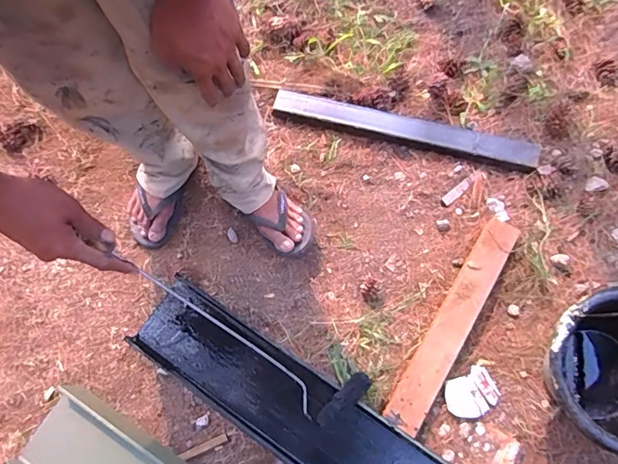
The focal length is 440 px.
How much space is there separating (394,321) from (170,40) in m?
0.633

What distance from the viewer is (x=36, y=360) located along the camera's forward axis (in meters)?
0.878

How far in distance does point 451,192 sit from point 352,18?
1.638ft

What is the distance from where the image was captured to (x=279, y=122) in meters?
1.038

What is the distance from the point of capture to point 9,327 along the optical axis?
901mm

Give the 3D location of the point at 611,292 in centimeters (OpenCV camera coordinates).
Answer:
(49.8, 10.2, 75.8)

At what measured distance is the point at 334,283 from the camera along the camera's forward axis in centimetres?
92.7

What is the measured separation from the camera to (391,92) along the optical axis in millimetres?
1026

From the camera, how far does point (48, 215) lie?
0.447m

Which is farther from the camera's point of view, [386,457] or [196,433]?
[196,433]

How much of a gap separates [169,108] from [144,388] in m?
0.540

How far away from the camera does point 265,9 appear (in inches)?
43.81

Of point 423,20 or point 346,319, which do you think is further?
point 423,20

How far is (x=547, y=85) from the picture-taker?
1.040 meters

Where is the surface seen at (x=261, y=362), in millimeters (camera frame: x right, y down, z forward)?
(-86, 235, 782)

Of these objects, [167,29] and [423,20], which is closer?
[167,29]

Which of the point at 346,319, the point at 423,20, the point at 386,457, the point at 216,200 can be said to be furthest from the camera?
the point at 423,20

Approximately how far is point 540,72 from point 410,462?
2.891 feet

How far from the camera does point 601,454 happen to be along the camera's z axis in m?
0.810

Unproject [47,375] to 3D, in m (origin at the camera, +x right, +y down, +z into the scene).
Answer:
(-0.536, 0.295, 0.868)

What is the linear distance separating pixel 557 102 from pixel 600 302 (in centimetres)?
48.3

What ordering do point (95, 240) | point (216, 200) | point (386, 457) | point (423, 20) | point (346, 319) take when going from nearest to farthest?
point (95, 240) < point (386, 457) < point (346, 319) < point (216, 200) < point (423, 20)

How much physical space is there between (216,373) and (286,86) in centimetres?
67.1
